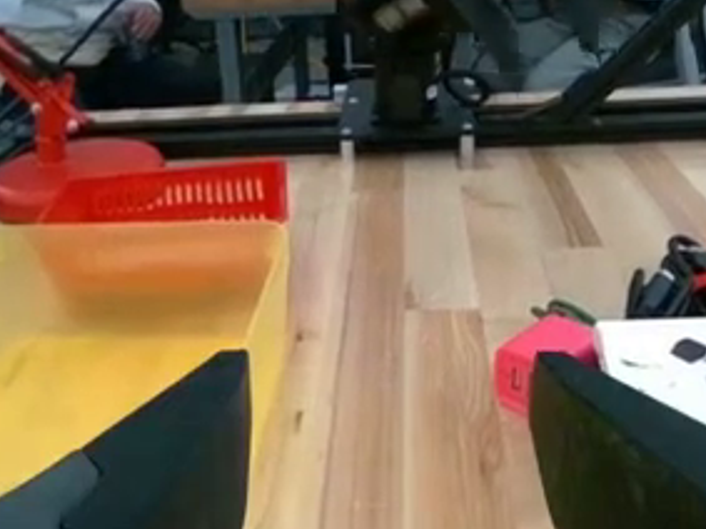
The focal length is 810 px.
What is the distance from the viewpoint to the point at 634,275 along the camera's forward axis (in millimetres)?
480

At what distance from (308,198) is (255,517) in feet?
1.172

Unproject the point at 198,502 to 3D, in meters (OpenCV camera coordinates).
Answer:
(-0.015, 0.023, 0.076)

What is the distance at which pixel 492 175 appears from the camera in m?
0.677

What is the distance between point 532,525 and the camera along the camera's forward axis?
12.62 inches

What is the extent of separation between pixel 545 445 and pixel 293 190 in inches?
22.86

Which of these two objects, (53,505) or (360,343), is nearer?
(53,505)

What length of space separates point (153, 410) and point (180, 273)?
14.86 inches

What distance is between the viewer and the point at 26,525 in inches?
2.41

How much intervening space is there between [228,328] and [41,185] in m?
0.276

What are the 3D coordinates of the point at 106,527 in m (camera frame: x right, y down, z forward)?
(-0.019, 0.020, 0.062)

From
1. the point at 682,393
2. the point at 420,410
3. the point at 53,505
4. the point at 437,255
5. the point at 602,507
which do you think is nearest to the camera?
the point at 53,505

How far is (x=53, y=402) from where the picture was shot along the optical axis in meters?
0.410

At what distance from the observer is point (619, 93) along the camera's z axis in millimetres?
806

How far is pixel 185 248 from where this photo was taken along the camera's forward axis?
0.447m

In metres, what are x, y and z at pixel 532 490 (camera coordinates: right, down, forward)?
(0.074, 0.094, 0.339)

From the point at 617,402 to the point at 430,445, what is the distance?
286 millimetres

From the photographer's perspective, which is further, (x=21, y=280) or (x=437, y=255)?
(x=437, y=255)

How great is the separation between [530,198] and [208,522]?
0.572 metres

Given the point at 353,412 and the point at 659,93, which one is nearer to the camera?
the point at 353,412

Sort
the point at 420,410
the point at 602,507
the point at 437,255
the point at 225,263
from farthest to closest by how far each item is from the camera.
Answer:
1. the point at 437,255
2. the point at 225,263
3. the point at 420,410
4. the point at 602,507

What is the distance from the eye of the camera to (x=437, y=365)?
42.6 centimetres

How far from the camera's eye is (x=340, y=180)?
684 mm
